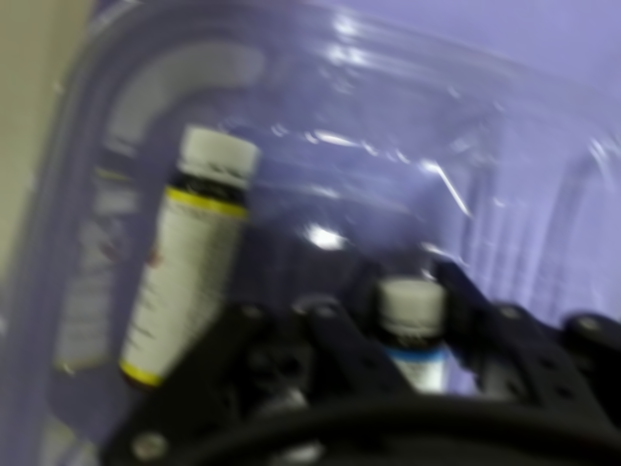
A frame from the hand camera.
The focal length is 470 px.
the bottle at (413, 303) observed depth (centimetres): 14.4
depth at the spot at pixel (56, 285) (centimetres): 15.2
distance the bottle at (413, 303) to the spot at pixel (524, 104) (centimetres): 10.6
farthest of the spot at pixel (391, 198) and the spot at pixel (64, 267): spot at pixel (391, 198)
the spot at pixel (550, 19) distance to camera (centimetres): 19.3
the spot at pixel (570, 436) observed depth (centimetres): 7.3
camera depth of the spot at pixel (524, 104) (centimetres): 19.3
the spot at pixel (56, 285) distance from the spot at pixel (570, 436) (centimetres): 14.5
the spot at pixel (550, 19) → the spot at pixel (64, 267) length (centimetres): 20.6
